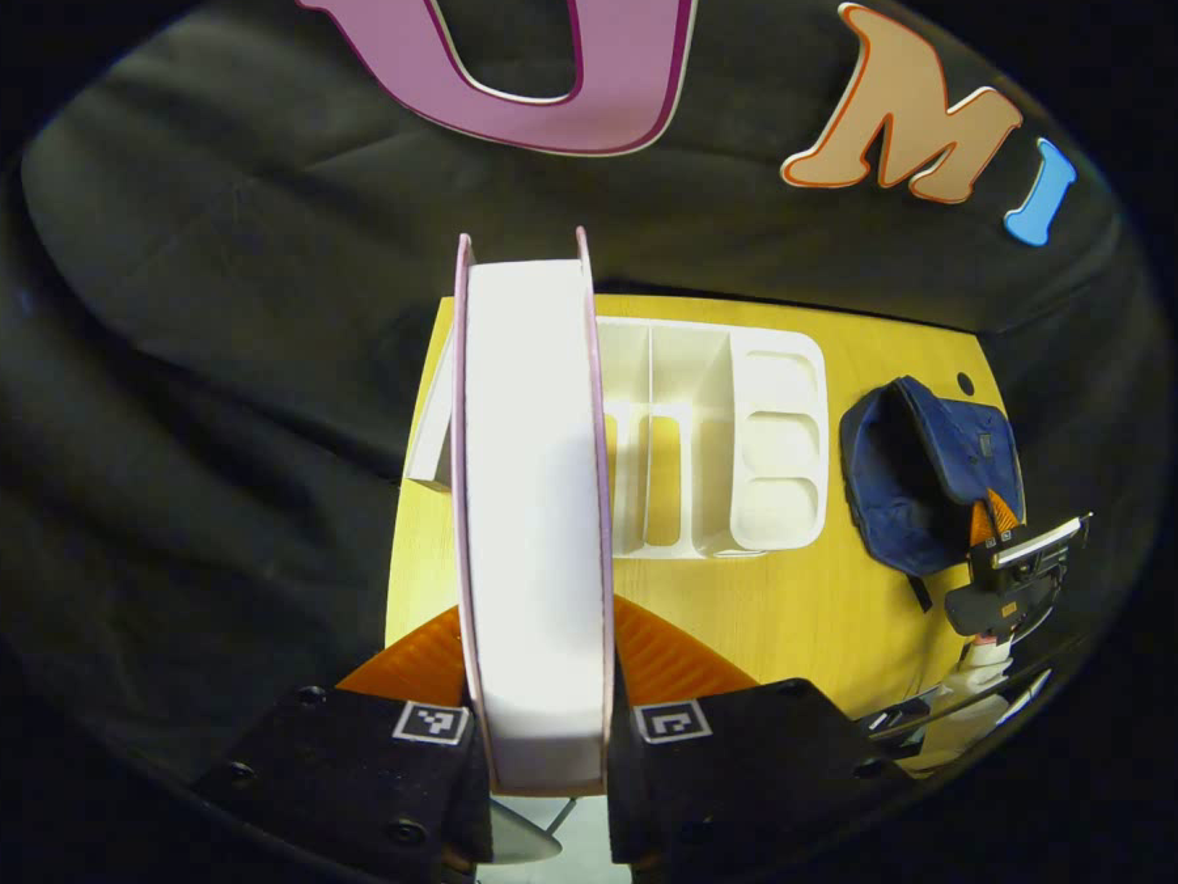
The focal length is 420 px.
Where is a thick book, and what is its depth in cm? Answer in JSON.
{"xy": [533, 491], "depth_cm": 10.5}
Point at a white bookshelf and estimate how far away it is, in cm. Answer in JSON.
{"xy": [723, 439], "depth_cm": 39.9}
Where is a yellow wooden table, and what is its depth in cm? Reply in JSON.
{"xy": [795, 609], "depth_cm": 42.2}
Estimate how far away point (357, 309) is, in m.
0.536
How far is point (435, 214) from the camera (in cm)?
41.0
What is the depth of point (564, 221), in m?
0.430
